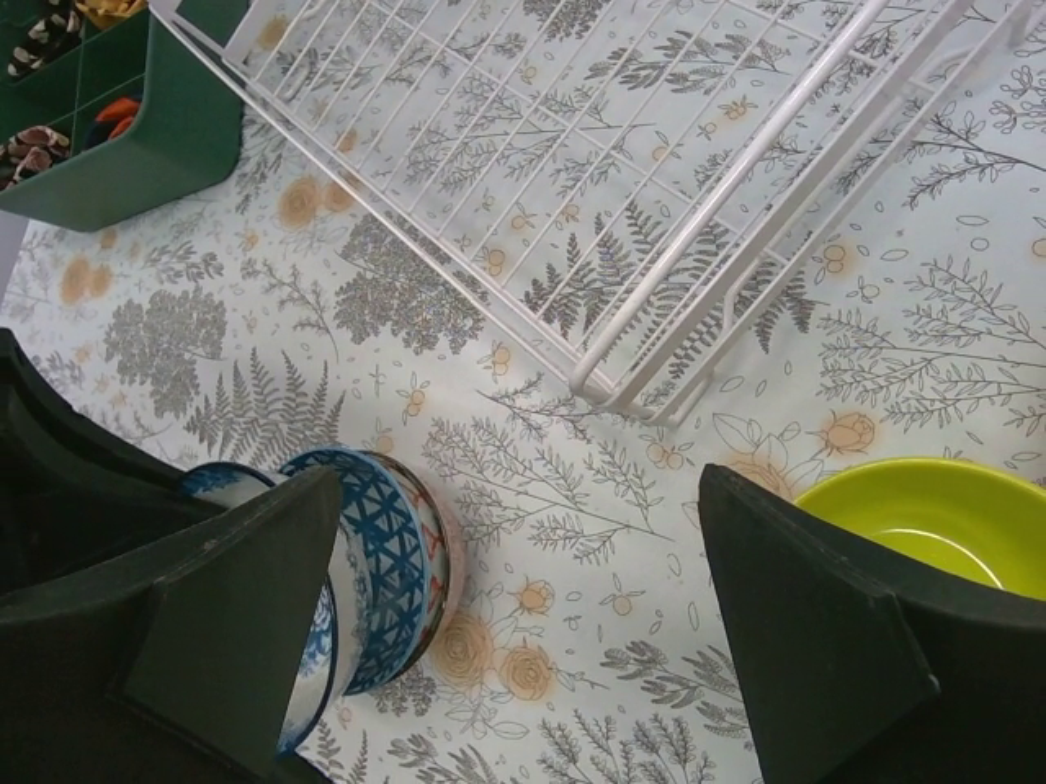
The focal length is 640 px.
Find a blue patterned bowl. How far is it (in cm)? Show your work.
Position in the image: (376, 510)
Edge pixels: (335, 445), (400, 670)
Size in the image = sqrt((400 - 335)^2 + (670 - 445)^2) = 234 px
Real size: about 10.6 cm
Depth = focal length * real size / size in the image = 640 * 10.6 / 234 = 29.0 cm
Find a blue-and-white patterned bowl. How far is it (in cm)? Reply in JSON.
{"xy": [223, 482], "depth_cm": 27.1}
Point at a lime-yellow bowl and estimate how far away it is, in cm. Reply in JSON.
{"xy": [965, 518], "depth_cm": 22.0}
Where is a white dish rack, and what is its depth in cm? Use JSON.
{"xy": [623, 172], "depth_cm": 35.1}
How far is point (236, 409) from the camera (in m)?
0.460
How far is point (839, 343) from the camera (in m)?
0.289
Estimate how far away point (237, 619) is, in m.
0.097
